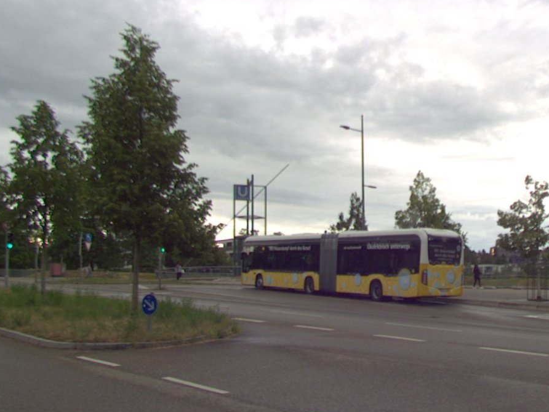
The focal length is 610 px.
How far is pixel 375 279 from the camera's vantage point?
28.8 meters

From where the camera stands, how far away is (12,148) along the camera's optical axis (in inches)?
863

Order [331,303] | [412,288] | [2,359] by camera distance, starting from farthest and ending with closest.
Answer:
[331,303] > [412,288] > [2,359]

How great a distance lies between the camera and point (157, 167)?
1564 cm

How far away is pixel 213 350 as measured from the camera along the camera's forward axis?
461 inches

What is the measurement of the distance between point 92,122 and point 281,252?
2216 centimetres

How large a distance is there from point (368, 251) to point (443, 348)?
1738 cm

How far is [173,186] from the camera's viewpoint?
1607cm

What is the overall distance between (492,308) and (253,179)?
155 ft

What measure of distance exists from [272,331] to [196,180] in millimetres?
4206

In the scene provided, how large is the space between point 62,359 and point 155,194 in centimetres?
590

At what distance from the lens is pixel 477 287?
128 ft

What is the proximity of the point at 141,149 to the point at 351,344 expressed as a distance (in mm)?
7795

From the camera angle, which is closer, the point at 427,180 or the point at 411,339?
the point at 411,339

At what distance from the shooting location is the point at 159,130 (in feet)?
50.4

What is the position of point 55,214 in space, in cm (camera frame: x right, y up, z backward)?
(-715, -32, -2213)

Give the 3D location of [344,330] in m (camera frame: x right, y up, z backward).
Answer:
(1.88, -3.22, -16.11)

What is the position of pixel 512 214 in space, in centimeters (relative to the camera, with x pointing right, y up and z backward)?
(1102, -32, -2713)

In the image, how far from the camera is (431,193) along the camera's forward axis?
3348cm

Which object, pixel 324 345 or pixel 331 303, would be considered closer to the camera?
pixel 324 345

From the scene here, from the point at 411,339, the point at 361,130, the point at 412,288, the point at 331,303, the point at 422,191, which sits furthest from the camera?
the point at 361,130

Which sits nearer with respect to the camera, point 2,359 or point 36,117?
point 2,359

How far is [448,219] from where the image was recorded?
1282 inches
